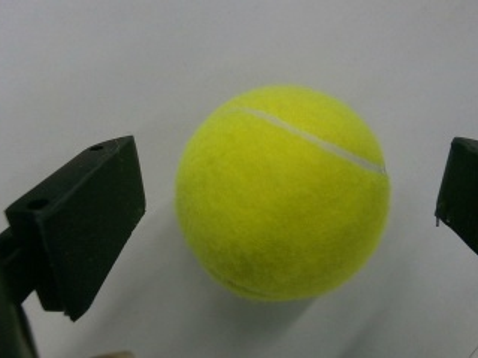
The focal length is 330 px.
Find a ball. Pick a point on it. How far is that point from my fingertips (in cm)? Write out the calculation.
Where the fingertips would meet: at (284, 165), depth ≈ 10.8 cm
Ball: at (283, 193), depth ≈ 7.2 cm
Forward = object depth - fingertip depth = 7.2 - 10.8 = -3.6 cm
Right of the fingertips ≈ -0.2 cm
Down from the fingertips ≈ 0.8 cm
Total distance = sqrt(forward^2 + right^2 + down^2) = sqrt((-3.6)^2 + (-0.2)^2 + 0.8^2) = 3.7 cm
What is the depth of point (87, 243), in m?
0.069
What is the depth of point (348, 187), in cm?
7.6
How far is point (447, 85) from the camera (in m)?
0.157
